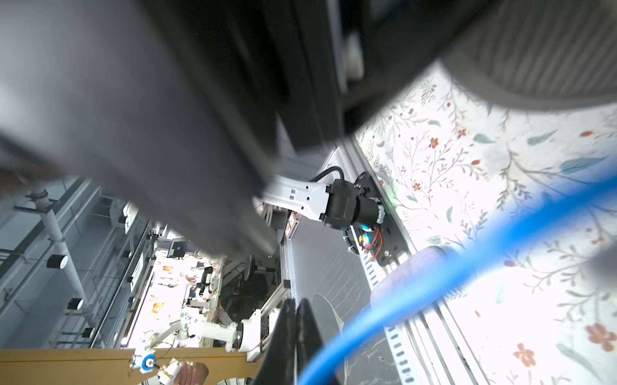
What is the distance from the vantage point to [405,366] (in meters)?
0.341

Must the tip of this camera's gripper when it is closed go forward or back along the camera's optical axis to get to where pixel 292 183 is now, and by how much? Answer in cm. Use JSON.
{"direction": "forward", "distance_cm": 27.6}

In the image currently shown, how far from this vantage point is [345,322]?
18.99 inches

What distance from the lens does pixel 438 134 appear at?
37.9 centimetres

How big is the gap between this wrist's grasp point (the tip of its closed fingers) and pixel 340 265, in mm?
485

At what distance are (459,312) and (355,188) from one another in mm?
223

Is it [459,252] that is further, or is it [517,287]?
[459,252]

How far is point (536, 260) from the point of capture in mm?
236

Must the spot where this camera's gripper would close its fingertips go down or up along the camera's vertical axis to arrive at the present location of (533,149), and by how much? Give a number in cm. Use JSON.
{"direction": "up", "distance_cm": 9.3}

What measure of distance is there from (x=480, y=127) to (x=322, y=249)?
460 millimetres

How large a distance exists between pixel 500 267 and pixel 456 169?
0.455 ft

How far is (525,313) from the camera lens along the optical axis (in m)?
0.235

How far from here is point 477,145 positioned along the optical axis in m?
0.318

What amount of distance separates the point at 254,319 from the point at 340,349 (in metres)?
1.021

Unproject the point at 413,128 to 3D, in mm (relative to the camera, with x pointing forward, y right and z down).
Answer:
(434, 233, -112)

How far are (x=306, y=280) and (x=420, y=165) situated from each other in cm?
47.9

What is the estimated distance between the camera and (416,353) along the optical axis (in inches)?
12.93

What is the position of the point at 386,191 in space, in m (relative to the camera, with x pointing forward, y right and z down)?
(0.462, 0.190, 0.007)

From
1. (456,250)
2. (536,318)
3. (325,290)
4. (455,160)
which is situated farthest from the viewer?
(325,290)

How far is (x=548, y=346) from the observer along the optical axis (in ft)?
0.709

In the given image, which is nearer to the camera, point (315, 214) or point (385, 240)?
point (315, 214)

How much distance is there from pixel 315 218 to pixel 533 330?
284 millimetres

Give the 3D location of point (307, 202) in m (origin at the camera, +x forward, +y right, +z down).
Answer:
(0.375, 0.017, 0.025)

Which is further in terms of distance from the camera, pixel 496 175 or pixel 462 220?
pixel 462 220

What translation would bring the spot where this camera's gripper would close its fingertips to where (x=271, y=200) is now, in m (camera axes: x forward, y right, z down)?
(0.264, -0.043, -0.031)

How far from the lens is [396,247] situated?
400 millimetres

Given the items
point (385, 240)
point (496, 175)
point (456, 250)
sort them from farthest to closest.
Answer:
point (385, 240) → point (456, 250) → point (496, 175)
